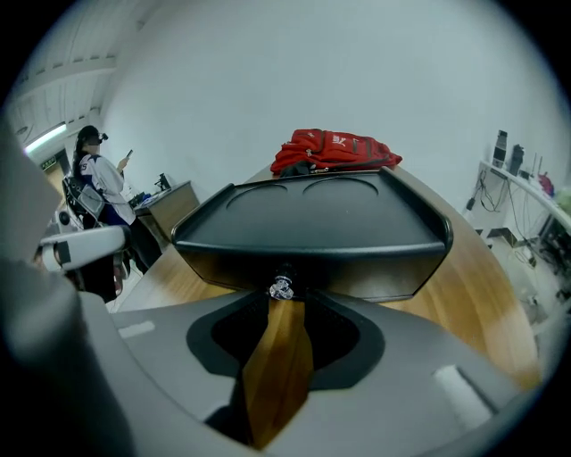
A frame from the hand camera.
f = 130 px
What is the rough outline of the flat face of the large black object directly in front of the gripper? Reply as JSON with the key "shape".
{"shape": "trapezoid"}
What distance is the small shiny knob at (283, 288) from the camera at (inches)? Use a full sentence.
From where the picture was taken, the small shiny knob at (283, 288) is about 3.8 inches away.
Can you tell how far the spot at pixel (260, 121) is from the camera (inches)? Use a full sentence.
The z-distance from the camera to the spot at pixel (260, 121) is 27.2 inches.
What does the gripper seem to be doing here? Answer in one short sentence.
It seems to be reaching for or gripping the small shiny part on the front of the black object.
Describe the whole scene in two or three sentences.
A pale gripper with dark finger pads points at a black, angular object resting on a wooden table, with a red bag behind it. To the left, a person in a cap and a white and dark top stands near a desk, holding up a small device. The walls are plain and pale, and a white table with assorted items and cables stands on the right.
